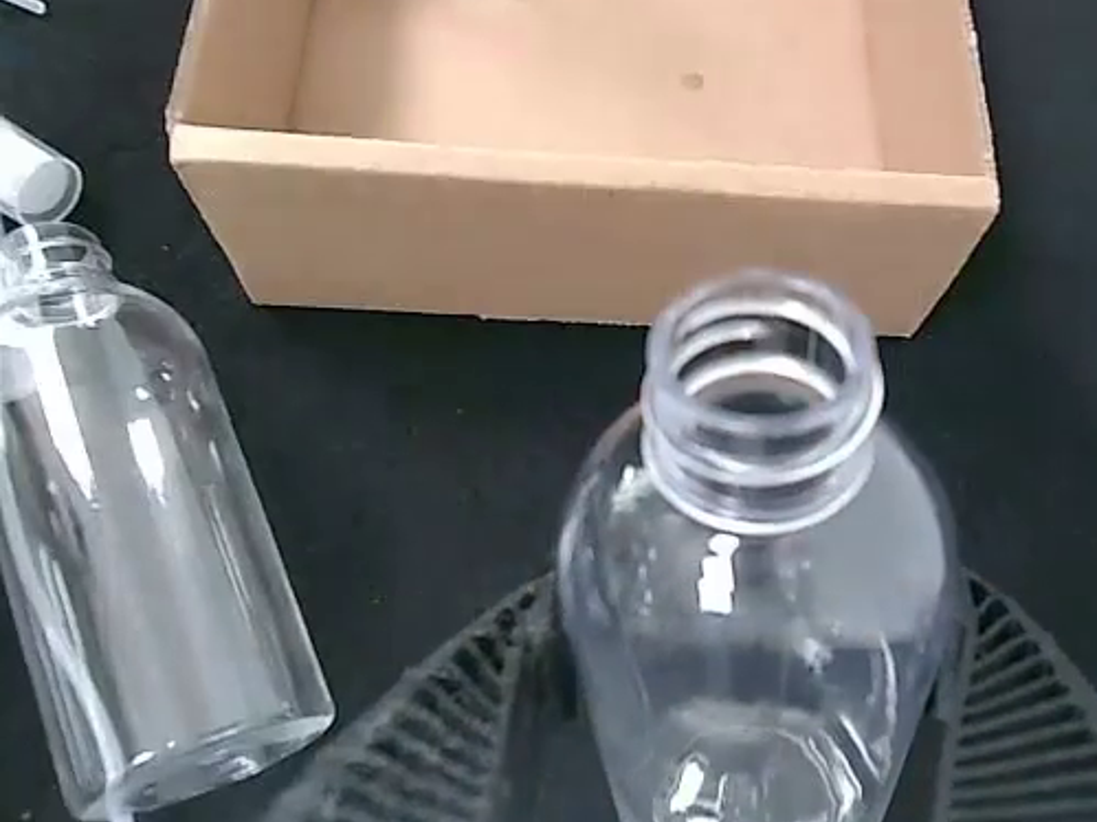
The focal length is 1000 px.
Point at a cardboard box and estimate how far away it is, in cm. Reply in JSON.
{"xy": [570, 214], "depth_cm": 18.8}
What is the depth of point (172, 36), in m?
0.251
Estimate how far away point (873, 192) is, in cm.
18.6
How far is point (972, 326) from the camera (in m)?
0.242
